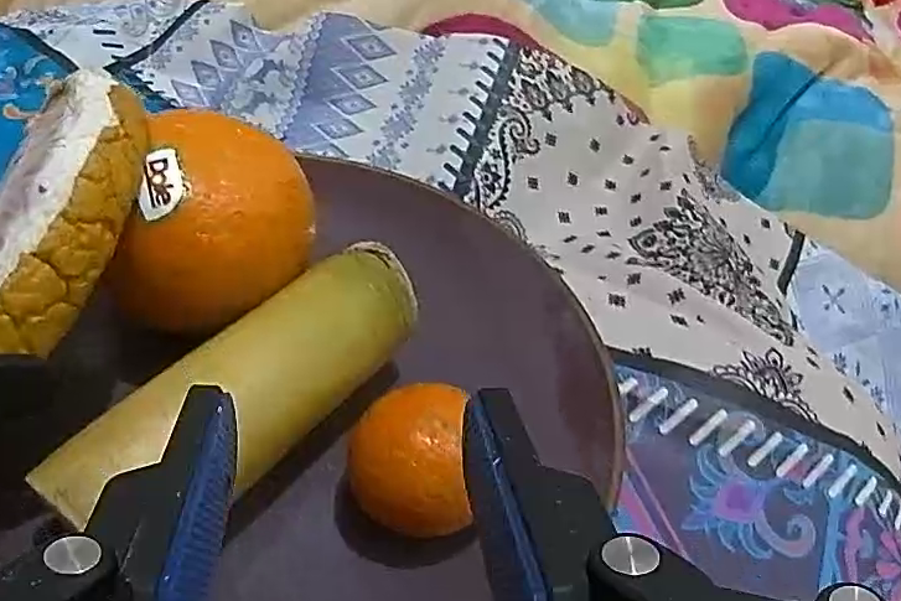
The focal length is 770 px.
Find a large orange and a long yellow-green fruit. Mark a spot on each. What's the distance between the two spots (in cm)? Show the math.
Large orange: at (237, 229), depth ≈ 19.6 cm
Long yellow-green fruit: at (312, 342), depth ≈ 18.3 cm
Gap across the image ≈ 3.4 cm
Depth gap = 19.6 - 18.3 = 1.3 cm
Straight-line distance = sqrt(gap across the image^2 + depth gap^2) = sqrt(3.4^2 + 1.3^2) = 3.6 cm
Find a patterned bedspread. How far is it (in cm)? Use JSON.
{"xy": [863, 113], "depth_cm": 42.8}
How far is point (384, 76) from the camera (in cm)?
41.6
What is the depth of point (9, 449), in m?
0.184
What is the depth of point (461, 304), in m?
0.232
